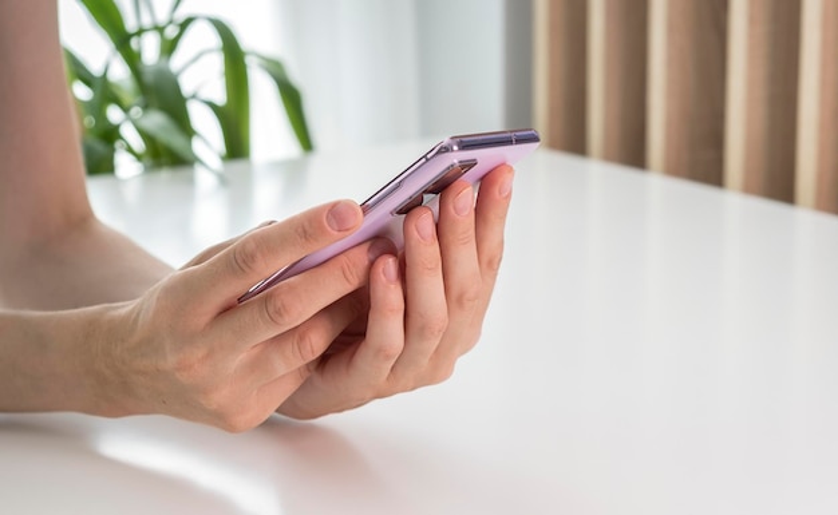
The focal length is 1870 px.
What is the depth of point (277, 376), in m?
0.87
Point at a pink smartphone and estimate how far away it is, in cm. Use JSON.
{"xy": [418, 190], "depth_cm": 83.1}
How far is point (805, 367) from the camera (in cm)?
107.1
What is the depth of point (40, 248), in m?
1.10
